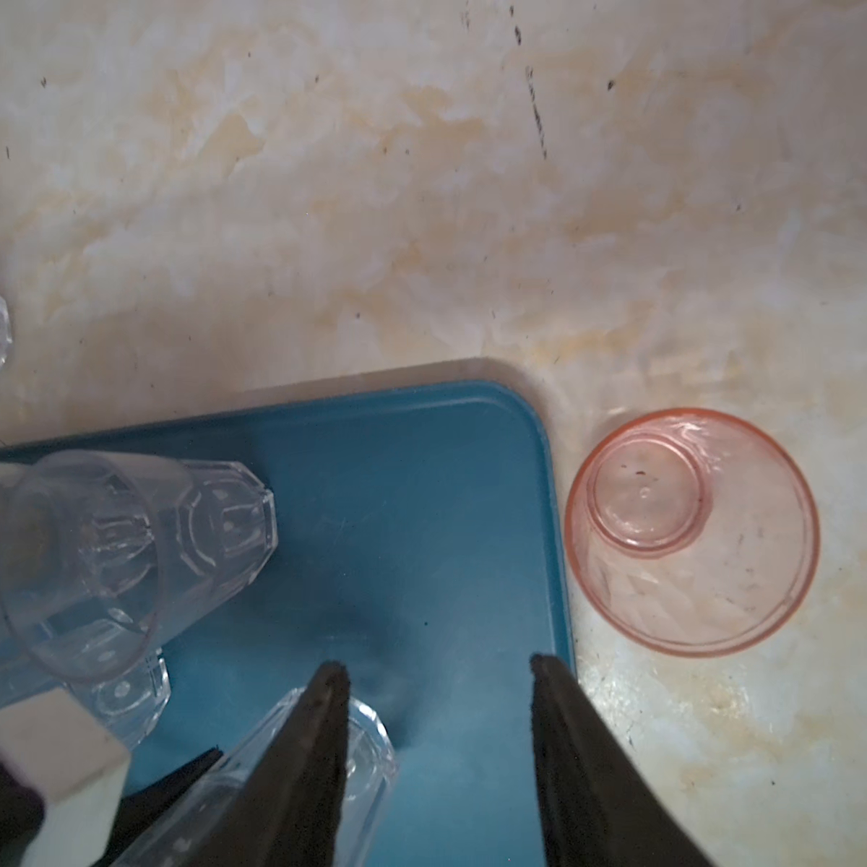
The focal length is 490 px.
Quick check: fingertips to the tray located at (412, 576), along the approach axis, how far?

~13.1 centimeters.

The gripper needs to line up with the tray located at (412, 576); what side-to-side move does that take?

Left: 1.2 centimeters.

